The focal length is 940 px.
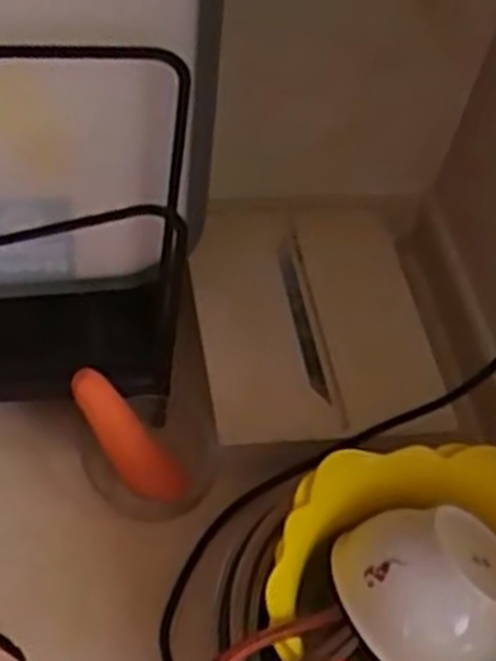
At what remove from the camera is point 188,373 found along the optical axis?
73.4cm

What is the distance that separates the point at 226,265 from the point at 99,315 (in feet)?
0.452

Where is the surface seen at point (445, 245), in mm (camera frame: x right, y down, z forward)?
(193, -83, 940)

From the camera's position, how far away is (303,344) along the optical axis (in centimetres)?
79.4

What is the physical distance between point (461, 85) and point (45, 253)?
0.390 metres

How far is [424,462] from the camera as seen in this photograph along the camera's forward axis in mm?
635

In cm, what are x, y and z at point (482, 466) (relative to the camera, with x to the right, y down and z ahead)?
(15.5, 9.0, 63.5)

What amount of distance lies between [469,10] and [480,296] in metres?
0.279

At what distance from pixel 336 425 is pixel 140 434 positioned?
6.14 inches

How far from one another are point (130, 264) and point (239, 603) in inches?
10.61

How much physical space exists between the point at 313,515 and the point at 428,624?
0.093 m

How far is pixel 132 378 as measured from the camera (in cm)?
74.0

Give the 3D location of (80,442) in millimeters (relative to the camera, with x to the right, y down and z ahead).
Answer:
(-133, 89, 736)

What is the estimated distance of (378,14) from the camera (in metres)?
0.950

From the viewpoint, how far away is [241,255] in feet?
2.735

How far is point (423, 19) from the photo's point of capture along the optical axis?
3.133 ft

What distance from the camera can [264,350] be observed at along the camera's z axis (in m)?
0.768

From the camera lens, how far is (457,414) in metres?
0.753
